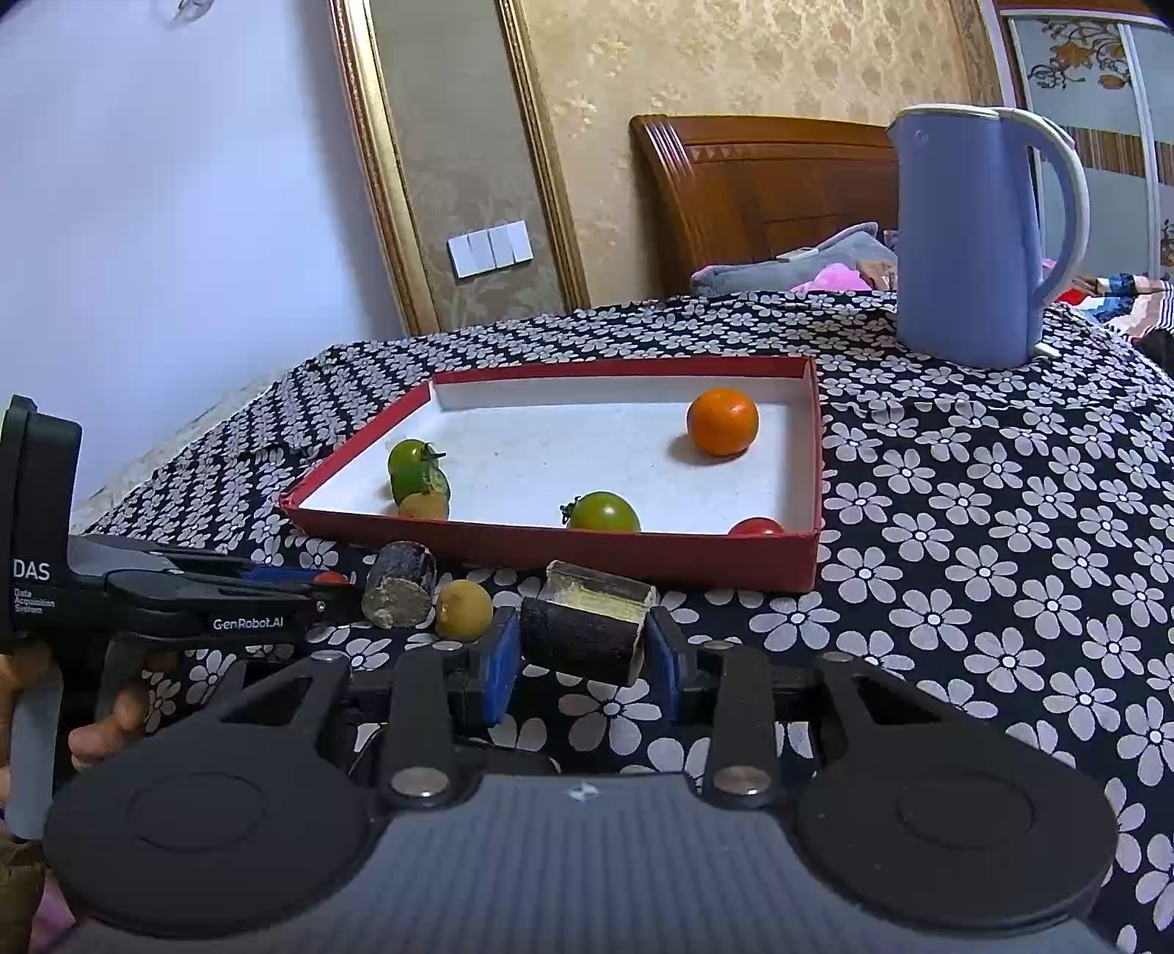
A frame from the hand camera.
[request] Moving from the red cherry tomato located at (743, 531) to the yellow fruit located at (462, 604), does the horizontal pixel coordinate increase?
[reply] no
[request] From the camera's angle, does the yellow fruit located at (462, 604) head right if it's pushed at the red cherry tomato located at (743, 531)?
[reply] yes
